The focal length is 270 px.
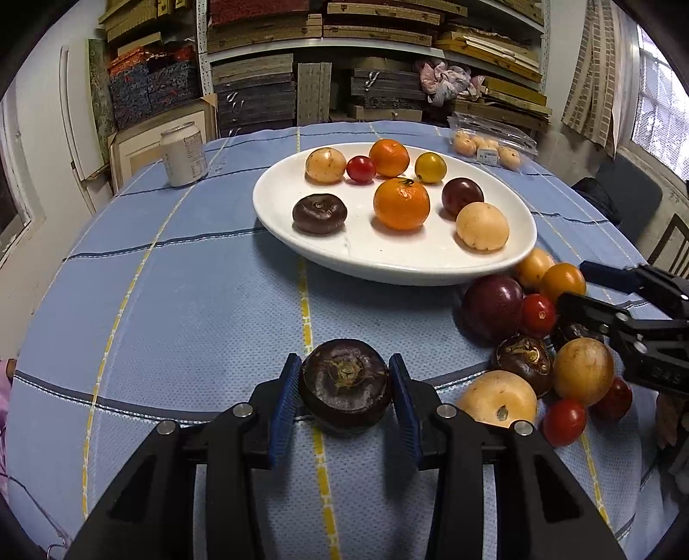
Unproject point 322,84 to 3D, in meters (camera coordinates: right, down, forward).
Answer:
(-0.113, -1.003, 0.982)

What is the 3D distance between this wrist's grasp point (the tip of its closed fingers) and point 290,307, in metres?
0.06

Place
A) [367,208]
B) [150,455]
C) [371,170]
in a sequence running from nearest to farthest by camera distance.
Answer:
[150,455], [367,208], [371,170]

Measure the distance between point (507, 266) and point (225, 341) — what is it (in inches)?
6.99

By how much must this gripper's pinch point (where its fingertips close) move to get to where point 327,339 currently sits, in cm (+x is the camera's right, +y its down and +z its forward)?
(-1.0, -0.8, 2.1)

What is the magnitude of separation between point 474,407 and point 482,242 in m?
0.13

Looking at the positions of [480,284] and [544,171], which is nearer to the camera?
[480,284]

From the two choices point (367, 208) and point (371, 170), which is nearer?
point (367, 208)

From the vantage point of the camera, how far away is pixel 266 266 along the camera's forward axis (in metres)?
0.19

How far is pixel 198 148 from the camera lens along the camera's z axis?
29.4cm

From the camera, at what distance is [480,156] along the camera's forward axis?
38.4cm

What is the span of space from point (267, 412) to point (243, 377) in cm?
6.5

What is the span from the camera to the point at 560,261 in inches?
8.17

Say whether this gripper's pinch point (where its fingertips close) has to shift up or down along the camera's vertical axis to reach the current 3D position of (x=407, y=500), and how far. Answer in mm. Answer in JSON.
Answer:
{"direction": "down", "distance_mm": 60}

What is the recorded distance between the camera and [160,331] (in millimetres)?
149

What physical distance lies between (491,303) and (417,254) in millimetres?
74

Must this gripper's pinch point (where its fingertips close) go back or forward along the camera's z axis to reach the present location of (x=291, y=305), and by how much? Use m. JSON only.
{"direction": "forward", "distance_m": 0.037}

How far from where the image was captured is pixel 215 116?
3.034 feet

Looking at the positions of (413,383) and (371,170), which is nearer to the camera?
(413,383)

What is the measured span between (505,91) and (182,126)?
1542 millimetres

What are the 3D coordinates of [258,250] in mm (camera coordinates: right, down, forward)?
(-71, -35, 206)

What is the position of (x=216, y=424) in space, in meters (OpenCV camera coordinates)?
(-0.039, 0.040, 0.067)

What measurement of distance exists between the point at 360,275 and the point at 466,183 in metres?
0.14

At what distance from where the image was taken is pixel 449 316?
0.16 metres

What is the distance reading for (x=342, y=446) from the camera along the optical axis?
0.11m

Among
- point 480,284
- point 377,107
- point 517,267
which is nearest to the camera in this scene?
point 480,284

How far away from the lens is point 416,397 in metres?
0.09
